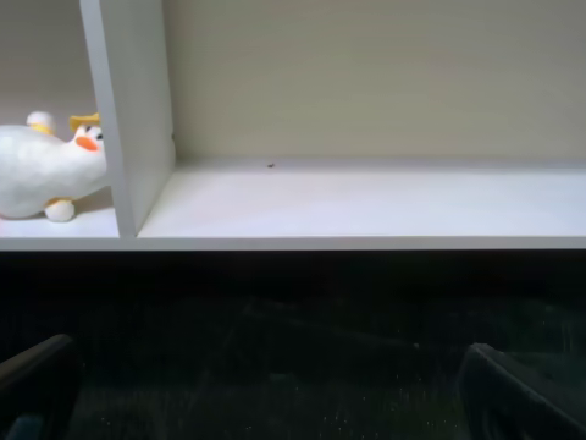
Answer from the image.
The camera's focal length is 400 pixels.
Was the camera aimed too far left to have the white divider at (132, 122) centred?
(A) no (B) yes
Answer:
A
Would pushing the white divider at (132, 122) to the left, as seen from the camera, move it toward the white duck plush at (34, 169)?
(A) yes (B) no
Answer:
A
